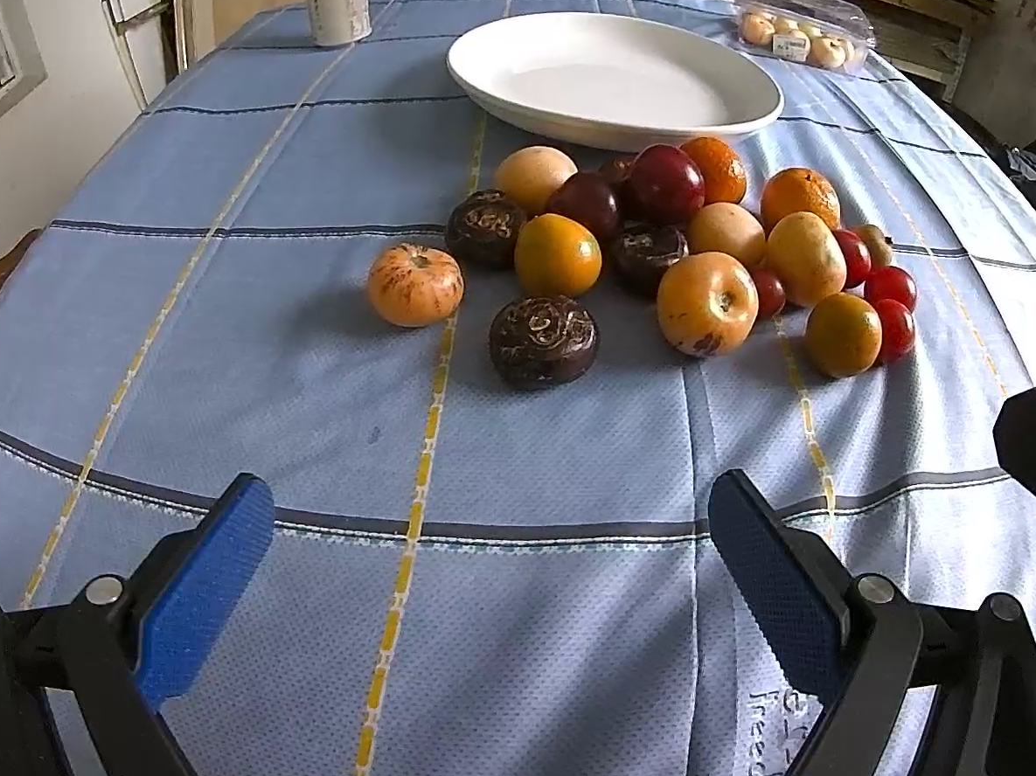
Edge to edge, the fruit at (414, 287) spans 4.1 cm.
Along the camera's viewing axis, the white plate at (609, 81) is 39.9 cm out.
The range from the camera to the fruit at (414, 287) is 21.7 cm.
